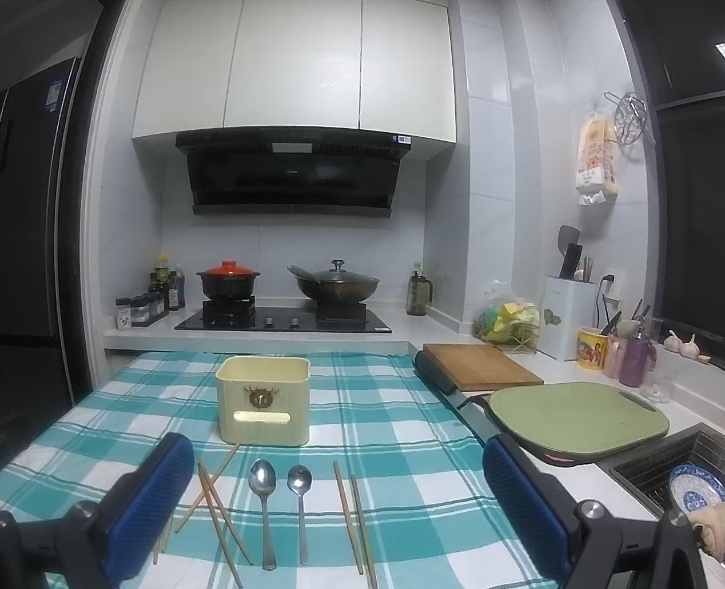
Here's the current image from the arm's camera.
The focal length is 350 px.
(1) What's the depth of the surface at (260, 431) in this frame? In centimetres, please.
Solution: 54.8 centimetres.
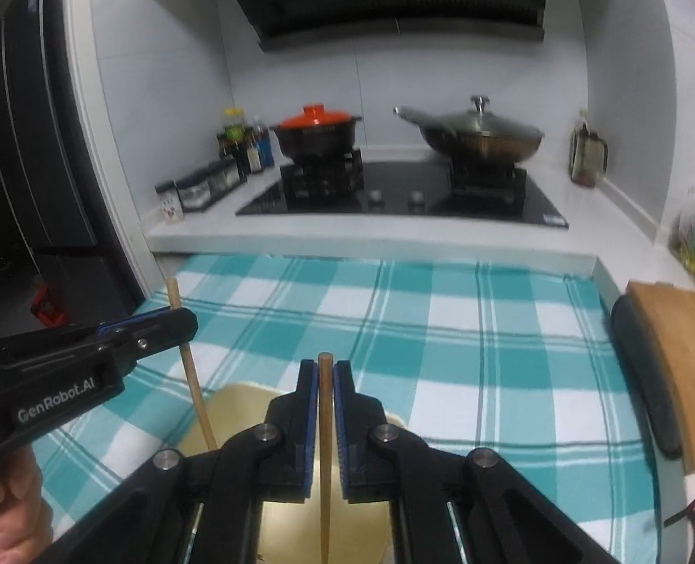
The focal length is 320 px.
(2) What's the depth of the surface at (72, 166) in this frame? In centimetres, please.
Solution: 54.7 centimetres.
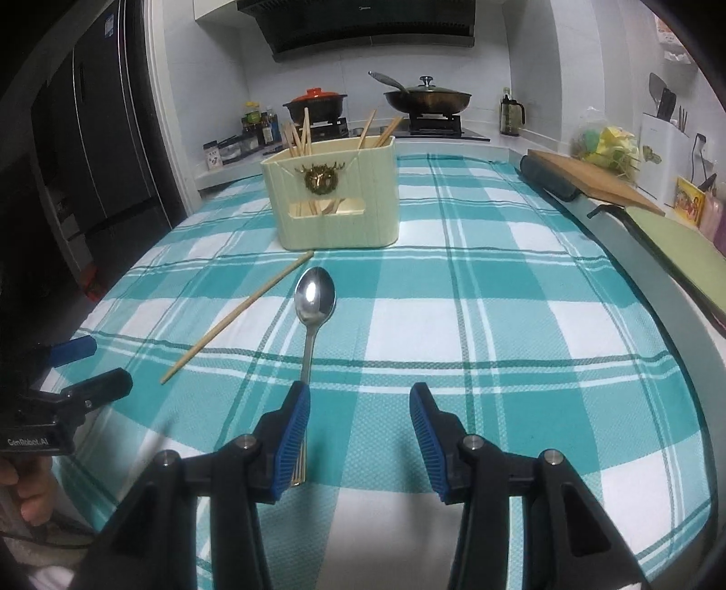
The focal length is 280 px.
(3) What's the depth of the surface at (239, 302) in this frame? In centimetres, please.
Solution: 29.1 centimetres.
